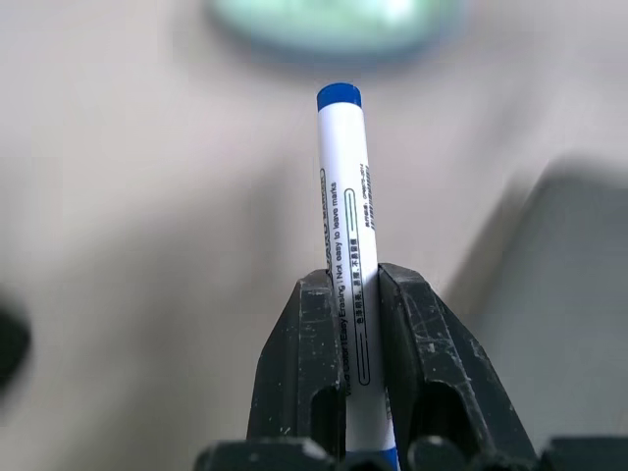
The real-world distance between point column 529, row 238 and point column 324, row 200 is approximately 125 millimetres.
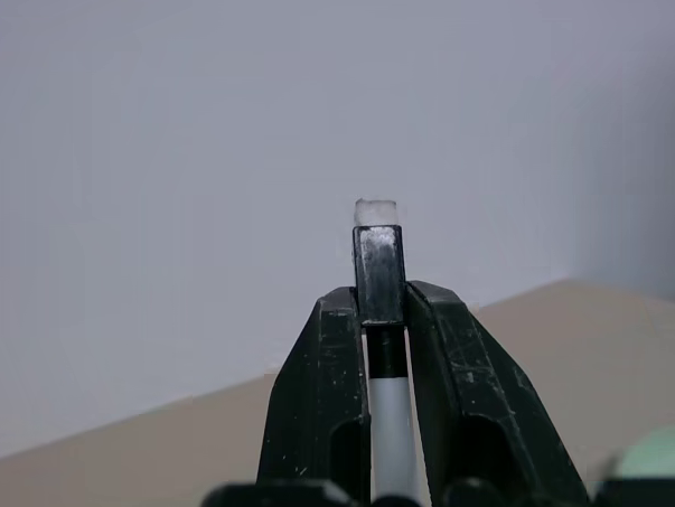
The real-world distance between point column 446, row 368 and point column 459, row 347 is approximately 5 millimetres.
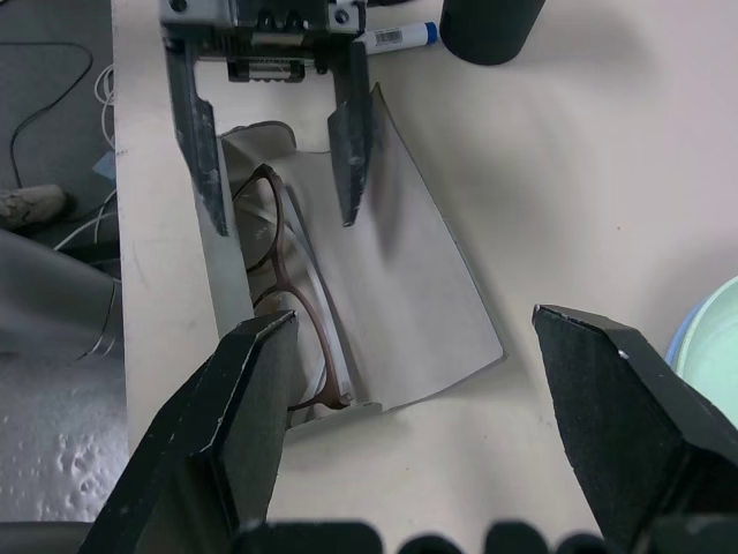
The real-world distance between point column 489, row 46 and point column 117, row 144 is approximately 226 millimetres.
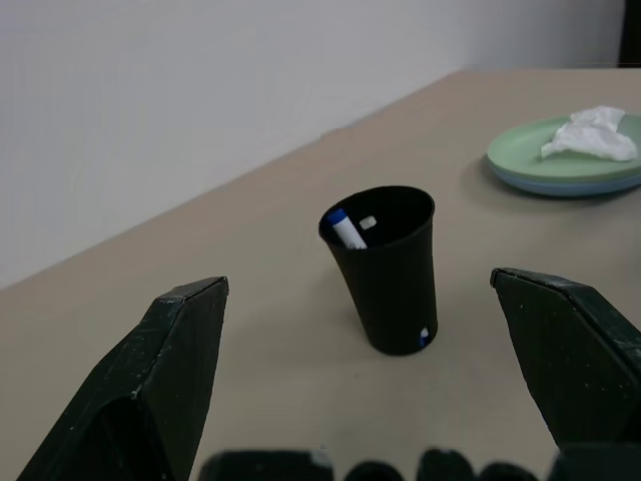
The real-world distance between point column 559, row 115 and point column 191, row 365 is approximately 621 millimetres.
